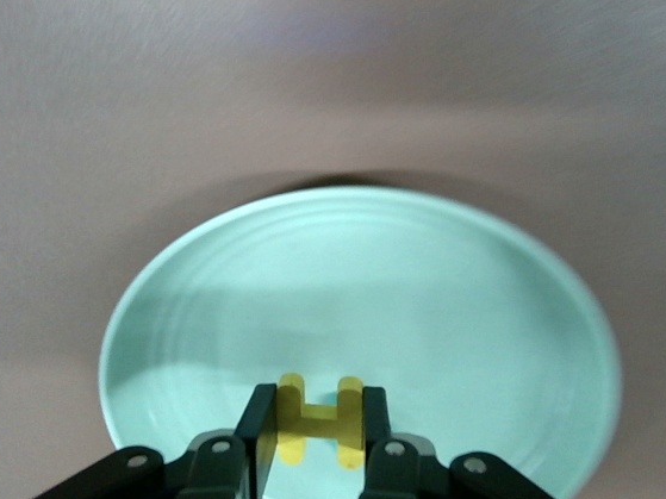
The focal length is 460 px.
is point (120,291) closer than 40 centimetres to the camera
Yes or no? Yes
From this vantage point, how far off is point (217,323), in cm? It's 19 centimetres away.
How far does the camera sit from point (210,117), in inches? The camera is 6 inches from point (210,117).
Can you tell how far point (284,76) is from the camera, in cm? I'd estimate 15 centimetres.
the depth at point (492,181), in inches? Approximately 6 inches.
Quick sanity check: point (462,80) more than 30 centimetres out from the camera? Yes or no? No
